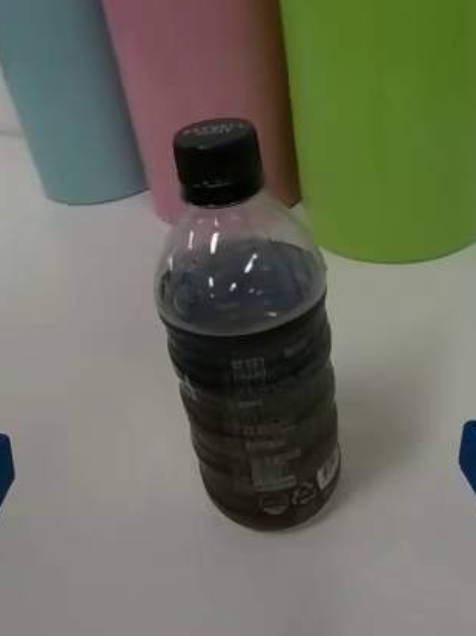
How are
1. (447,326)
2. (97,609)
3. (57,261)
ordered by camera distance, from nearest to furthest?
(97,609) < (447,326) < (57,261)

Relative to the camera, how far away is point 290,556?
0.910 ft

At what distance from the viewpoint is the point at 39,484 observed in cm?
32.9

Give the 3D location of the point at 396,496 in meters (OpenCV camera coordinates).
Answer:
(0.076, 0.085, 0.295)

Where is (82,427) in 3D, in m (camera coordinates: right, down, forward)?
(-0.092, 0.064, 0.360)

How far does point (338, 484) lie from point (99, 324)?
220 millimetres

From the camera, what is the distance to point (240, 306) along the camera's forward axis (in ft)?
0.712

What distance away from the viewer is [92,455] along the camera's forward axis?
34.2 centimetres

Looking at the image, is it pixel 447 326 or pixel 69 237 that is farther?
pixel 69 237

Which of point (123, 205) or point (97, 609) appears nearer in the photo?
point (97, 609)

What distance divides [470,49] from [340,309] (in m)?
0.189

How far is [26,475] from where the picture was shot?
13.19 inches

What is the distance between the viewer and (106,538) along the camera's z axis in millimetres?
297

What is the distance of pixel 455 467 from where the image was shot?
30.4 centimetres

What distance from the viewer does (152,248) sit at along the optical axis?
1.730ft

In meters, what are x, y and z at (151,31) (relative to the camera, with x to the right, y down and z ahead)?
(-0.066, -0.218, 0.443)

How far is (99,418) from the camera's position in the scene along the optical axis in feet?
1.193

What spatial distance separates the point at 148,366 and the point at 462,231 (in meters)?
0.254

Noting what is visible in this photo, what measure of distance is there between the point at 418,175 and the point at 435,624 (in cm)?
28.3

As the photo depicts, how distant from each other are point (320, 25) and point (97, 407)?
0.918 ft

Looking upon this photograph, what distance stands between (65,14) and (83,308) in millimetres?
263

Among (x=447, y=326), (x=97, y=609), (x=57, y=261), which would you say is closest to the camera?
(x=97, y=609)

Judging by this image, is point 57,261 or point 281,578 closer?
point 281,578
